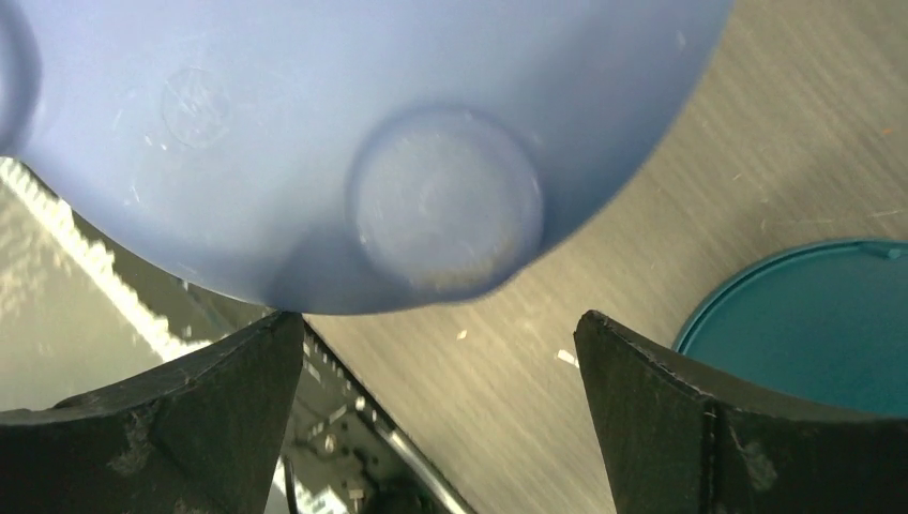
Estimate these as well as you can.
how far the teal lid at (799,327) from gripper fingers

31.1 centimeters.

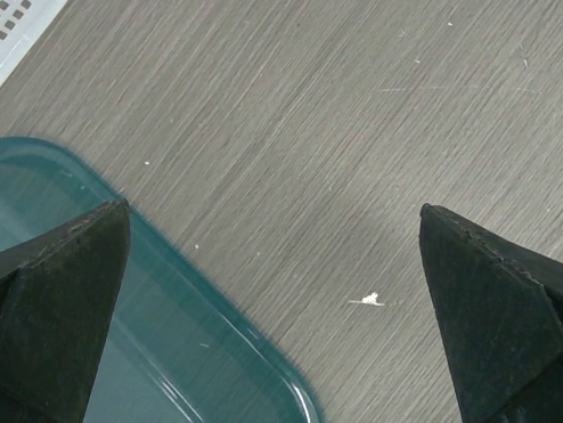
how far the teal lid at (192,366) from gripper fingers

24.4 centimeters.

